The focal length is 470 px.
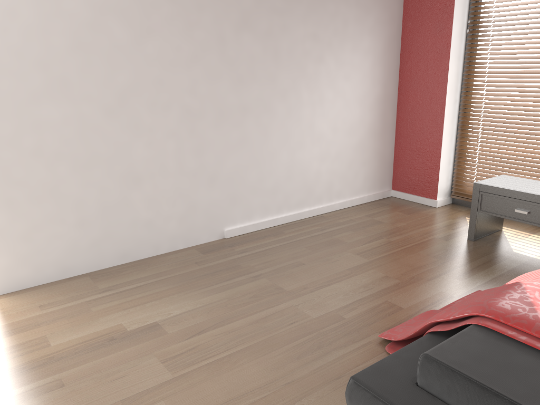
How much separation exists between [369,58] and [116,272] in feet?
8.76

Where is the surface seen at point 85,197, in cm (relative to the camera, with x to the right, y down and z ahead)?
(-110, -3, 278)

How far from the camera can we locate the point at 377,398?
1.50m

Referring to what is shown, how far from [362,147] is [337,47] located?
899 mm

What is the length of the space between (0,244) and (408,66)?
344 cm

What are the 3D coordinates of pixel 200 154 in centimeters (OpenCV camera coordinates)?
(-47, -33, 319)

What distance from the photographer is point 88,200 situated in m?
2.80

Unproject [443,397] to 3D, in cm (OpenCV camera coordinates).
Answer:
(55, 61, 148)

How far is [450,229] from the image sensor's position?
3597 millimetres

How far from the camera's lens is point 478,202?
325cm

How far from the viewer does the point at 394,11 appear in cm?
403

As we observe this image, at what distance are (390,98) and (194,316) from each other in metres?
2.83

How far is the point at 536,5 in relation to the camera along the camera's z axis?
3.46 meters

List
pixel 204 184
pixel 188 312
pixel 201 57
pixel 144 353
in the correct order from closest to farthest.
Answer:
pixel 144 353 < pixel 188 312 < pixel 201 57 < pixel 204 184

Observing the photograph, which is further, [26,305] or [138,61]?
[138,61]

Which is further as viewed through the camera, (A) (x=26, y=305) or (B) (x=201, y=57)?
(B) (x=201, y=57)

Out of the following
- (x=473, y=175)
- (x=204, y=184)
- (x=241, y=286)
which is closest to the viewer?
(x=241, y=286)

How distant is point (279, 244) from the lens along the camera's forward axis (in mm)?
3322

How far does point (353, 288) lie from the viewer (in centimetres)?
264

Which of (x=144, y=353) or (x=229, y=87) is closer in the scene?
(x=144, y=353)

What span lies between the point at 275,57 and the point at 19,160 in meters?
1.83

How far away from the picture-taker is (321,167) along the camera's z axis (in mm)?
3908

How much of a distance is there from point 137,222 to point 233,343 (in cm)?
124
